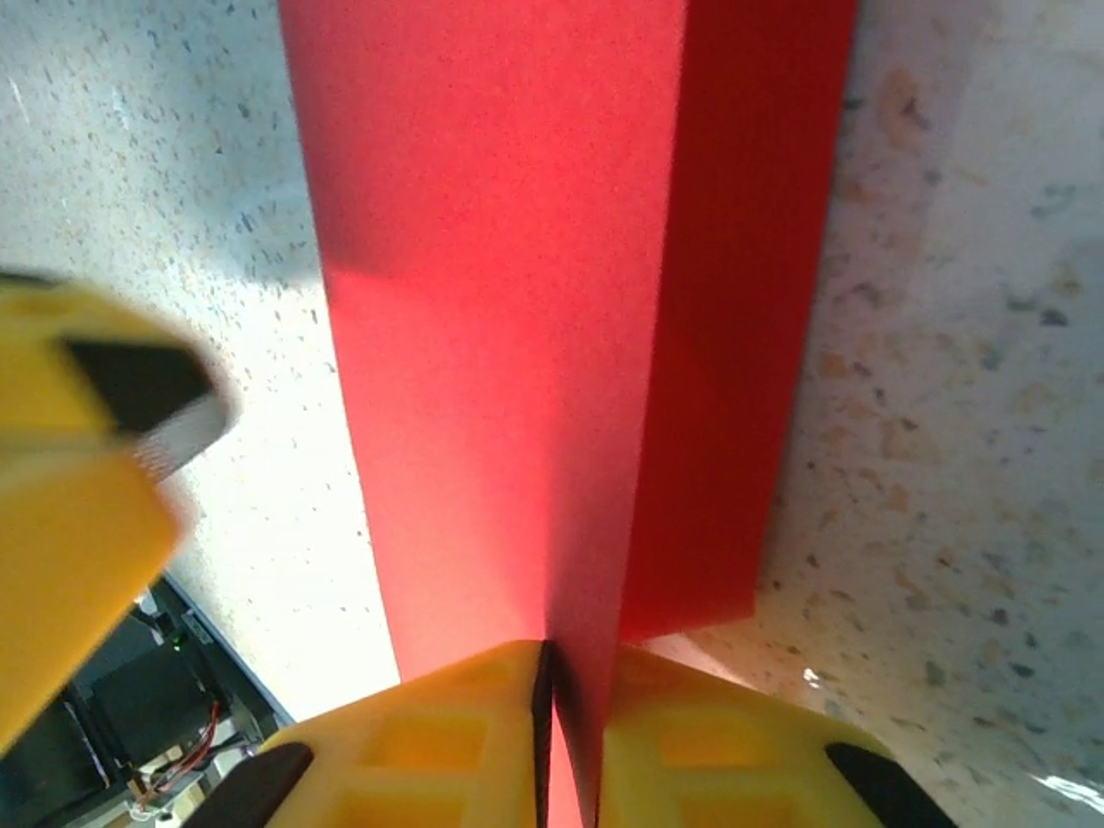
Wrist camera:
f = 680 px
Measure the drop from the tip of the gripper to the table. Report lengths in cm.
1.7 centimeters
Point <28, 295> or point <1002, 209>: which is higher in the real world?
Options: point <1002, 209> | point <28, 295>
point <28, 295>
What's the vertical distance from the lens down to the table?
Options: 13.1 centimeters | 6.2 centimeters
6.2 centimeters
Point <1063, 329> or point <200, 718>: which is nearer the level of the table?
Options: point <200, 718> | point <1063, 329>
point <1063, 329>
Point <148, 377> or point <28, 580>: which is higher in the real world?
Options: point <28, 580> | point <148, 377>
point <28, 580>
